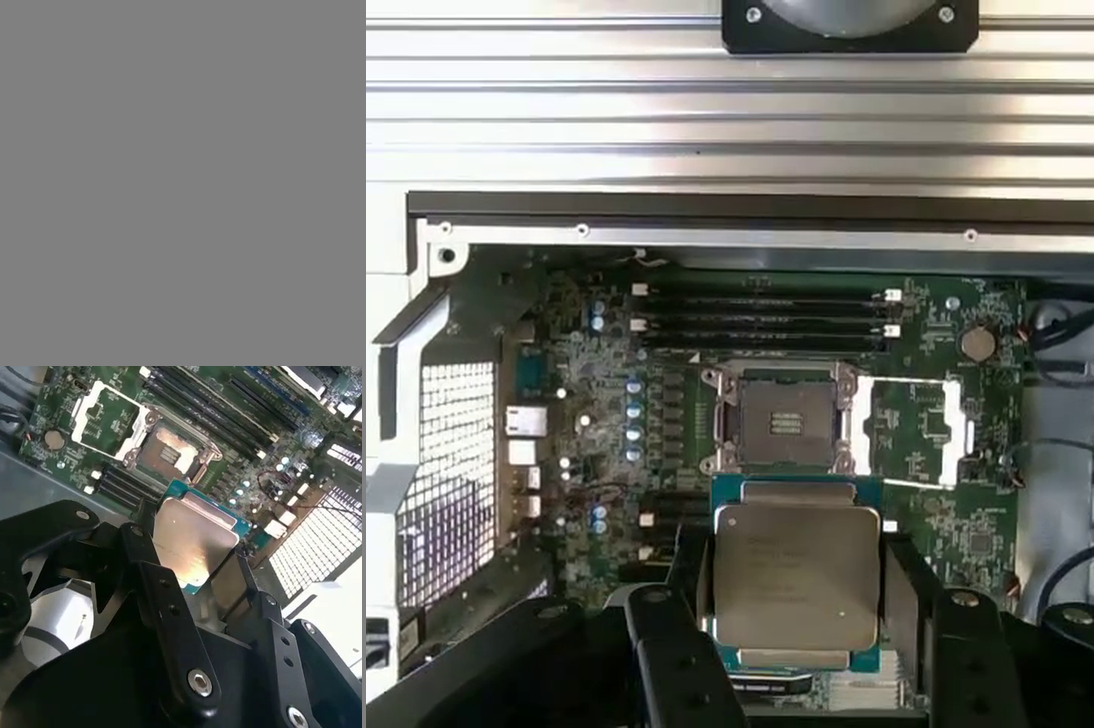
A string stretched from the cpu seen at (797, 574) to the spot at (409, 437) would measure 169 millimeters.
The estimated depth of the spot at (637, 530) from the camera is 355 millimeters.
The spot at (683, 114) and the spot at (637, 530) are 238 millimeters apart.
